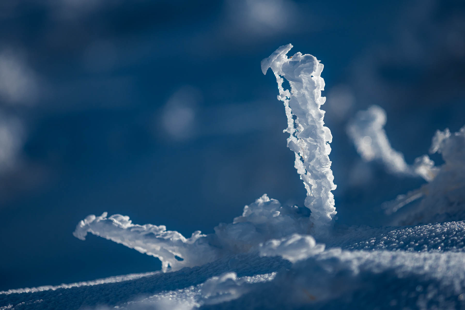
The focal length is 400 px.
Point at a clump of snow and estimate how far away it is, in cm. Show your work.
Location: (306, 127)
Edge pixels: (289, 44), (327, 225)
Apparent size = √((327 − 289)² + (225 − 44)²) = 185 px
Actual size ≈ 7.5 cm
Distance from the camera = focal length × actual size / apparent size = 400 × 7.5 / 185 = 16.2 cm
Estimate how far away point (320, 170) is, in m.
0.167
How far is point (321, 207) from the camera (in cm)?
17.1
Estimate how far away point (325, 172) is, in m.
0.167
